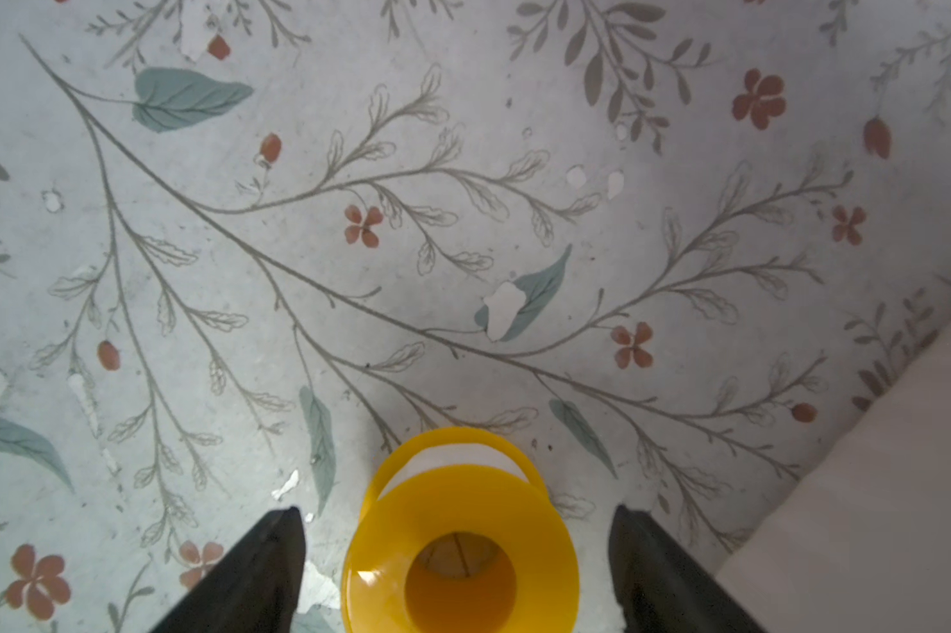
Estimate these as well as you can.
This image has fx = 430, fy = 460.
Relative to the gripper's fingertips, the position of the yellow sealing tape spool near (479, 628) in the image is lower.
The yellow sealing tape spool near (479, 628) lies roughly 3.4 cm from the fingertips.
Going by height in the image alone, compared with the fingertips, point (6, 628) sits lower.
